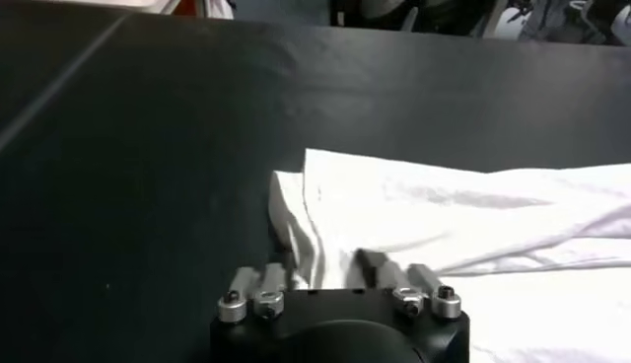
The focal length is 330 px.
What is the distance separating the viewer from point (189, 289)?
0.821ft

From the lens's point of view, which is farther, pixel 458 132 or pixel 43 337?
pixel 458 132

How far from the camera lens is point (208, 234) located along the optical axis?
0.281 meters

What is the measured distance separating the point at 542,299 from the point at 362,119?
0.236m

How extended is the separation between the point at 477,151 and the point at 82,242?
38.5 cm

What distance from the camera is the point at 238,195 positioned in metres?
0.306

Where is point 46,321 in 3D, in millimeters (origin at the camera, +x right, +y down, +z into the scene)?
(-196, 100, 233)

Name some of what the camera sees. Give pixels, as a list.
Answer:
- T-shirt (473, 227)

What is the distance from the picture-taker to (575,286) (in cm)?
25.2

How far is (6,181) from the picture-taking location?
31.4cm

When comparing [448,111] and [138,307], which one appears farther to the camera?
[448,111]

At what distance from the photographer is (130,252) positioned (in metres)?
0.270

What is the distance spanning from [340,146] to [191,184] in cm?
15.5

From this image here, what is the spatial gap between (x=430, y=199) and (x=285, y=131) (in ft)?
0.556

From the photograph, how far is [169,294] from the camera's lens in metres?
0.248

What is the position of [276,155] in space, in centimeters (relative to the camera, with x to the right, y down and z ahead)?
(-4.2, -2.9, 33.7)

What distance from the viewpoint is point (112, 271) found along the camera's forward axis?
0.258m
